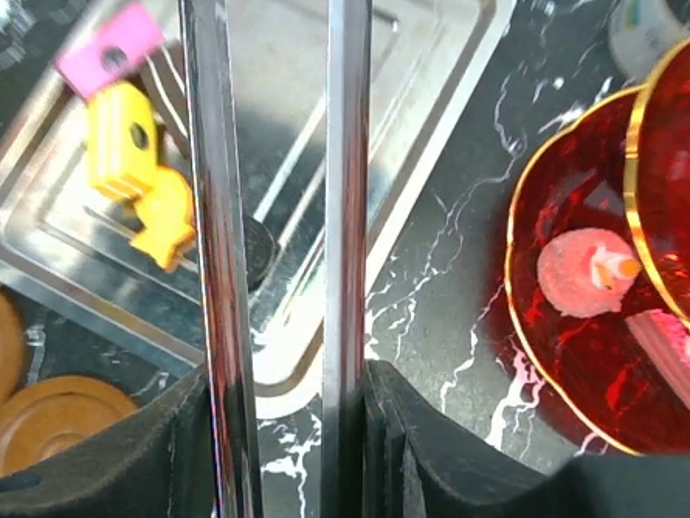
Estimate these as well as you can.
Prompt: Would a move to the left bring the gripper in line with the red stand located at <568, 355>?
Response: no

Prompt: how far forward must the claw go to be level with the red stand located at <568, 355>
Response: 131 mm

